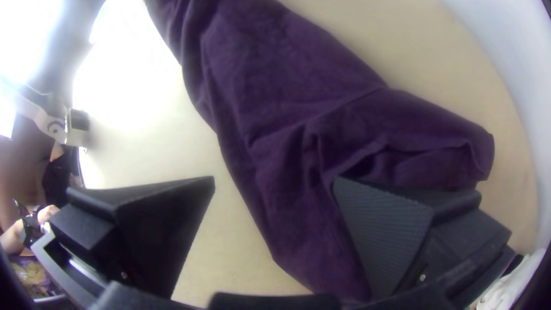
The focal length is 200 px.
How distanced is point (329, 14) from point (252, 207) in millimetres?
225

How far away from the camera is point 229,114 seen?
0.544 ft

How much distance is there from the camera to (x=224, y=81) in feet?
0.567

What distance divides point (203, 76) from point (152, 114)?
0.121m

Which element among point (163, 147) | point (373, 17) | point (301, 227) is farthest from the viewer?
point (163, 147)

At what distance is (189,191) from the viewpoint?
78 mm

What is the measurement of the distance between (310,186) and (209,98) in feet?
0.389

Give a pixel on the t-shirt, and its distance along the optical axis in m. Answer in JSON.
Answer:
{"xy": [286, 85], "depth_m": 0.157}

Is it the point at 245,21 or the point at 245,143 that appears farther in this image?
the point at 245,21

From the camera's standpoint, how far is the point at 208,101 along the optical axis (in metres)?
0.178

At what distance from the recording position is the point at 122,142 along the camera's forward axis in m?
0.255

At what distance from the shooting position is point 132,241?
4.2cm

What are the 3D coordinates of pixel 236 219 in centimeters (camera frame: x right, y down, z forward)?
(-4.3, 9.5, 19.6)

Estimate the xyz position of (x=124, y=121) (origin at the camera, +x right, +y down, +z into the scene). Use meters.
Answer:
(-0.254, -0.017, 0.259)

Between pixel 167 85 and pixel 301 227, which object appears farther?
pixel 167 85

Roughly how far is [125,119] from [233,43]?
23.2cm

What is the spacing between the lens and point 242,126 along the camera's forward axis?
0.159m

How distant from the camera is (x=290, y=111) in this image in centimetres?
15.1
